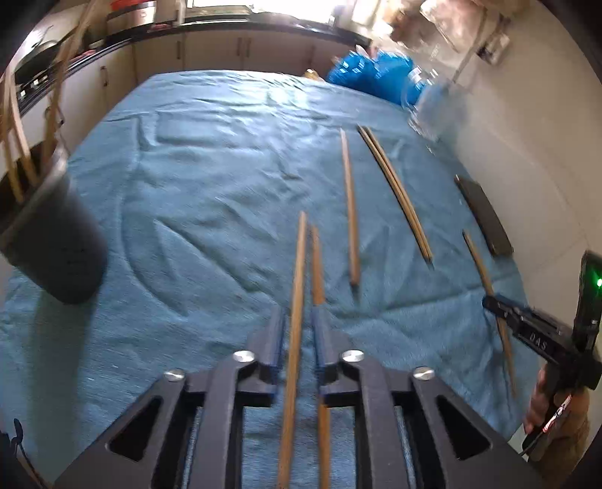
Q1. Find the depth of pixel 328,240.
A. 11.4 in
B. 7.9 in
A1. B. 7.9 in

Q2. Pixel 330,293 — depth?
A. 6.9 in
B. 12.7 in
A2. A. 6.9 in

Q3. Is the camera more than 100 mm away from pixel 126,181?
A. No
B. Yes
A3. B. Yes

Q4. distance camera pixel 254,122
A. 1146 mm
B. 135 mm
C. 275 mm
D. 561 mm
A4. C. 275 mm

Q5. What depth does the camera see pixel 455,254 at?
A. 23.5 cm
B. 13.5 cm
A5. A. 23.5 cm

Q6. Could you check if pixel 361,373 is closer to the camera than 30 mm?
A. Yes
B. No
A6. B. No

